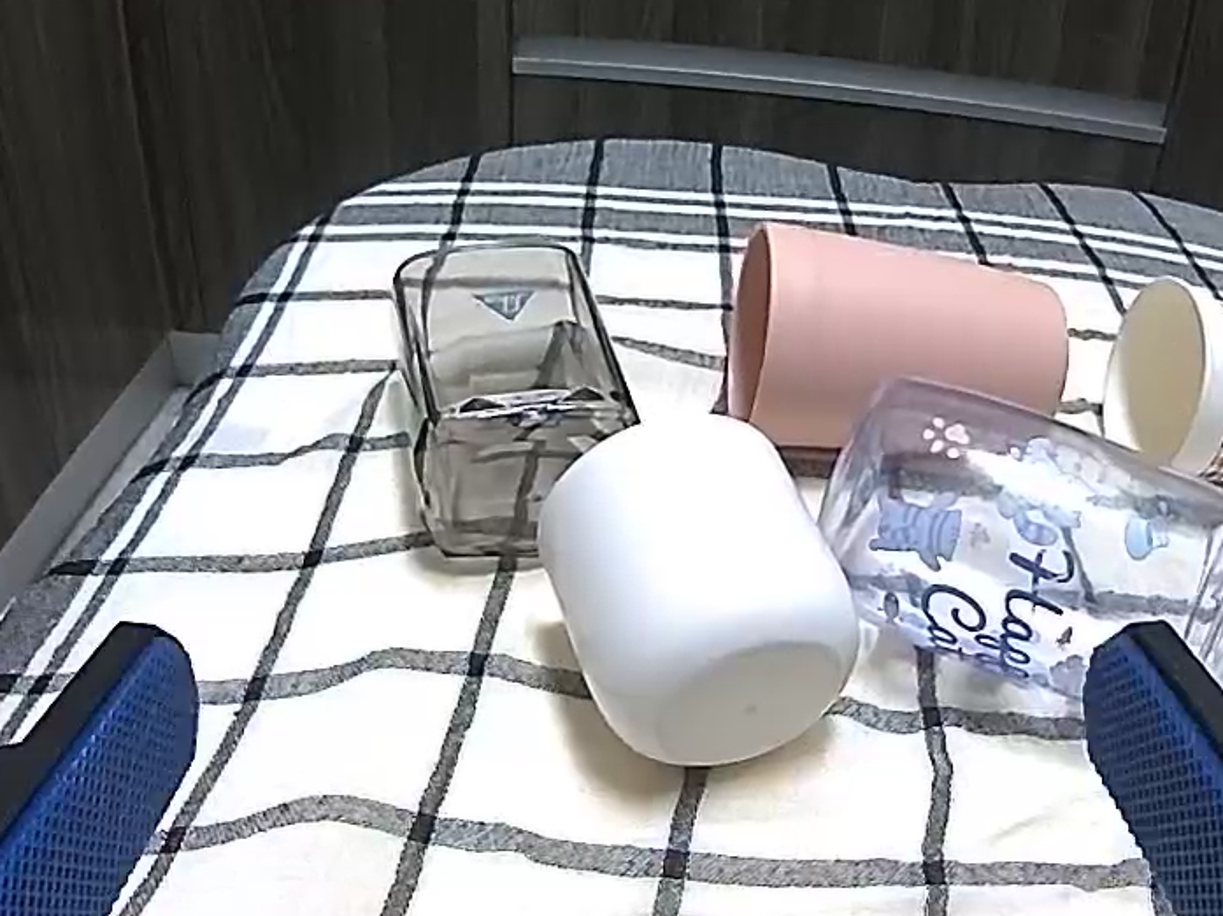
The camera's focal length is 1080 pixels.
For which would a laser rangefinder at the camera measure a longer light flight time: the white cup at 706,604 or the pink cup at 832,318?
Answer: the pink cup
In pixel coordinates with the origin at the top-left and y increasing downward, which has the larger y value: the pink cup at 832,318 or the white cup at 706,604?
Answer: the white cup
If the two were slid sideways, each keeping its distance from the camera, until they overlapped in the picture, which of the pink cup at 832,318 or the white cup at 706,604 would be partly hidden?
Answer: the pink cup
